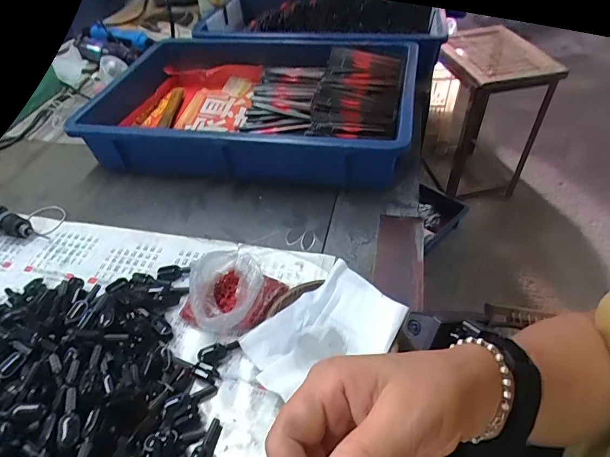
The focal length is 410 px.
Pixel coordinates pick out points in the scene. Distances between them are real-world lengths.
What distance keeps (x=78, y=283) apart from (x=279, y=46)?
510 mm

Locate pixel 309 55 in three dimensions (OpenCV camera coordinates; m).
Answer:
(0.007, -0.303, 0.712)

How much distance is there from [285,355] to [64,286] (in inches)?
8.99

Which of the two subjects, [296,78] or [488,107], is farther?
[488,107]

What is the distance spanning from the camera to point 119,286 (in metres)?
0.412

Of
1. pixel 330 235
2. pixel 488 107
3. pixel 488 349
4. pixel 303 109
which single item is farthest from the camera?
pixel 488 107

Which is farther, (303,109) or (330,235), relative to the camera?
(303,109)

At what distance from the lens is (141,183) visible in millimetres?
545

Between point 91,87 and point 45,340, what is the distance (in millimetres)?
569

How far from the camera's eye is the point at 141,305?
15.29 inches

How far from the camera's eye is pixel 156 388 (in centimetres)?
32.9

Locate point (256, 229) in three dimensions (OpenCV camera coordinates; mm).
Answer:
(-57, 1, 474)

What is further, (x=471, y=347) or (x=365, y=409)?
(x=471, y=347)

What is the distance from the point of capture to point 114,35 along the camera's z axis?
0.850 metres

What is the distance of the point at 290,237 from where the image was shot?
17.92 inches

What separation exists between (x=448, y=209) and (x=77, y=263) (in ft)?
3.775

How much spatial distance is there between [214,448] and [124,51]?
2.408ft

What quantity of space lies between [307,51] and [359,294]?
0.506 meters

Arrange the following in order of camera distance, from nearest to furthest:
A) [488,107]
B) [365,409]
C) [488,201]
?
[365,409] → [488,107] → [488,201]

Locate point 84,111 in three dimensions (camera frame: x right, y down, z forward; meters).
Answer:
(-0.288, -0.153, 0.531)

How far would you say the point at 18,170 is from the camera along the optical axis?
1.947ft

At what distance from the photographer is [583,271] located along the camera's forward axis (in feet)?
3.808

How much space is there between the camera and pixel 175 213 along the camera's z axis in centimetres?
50.0
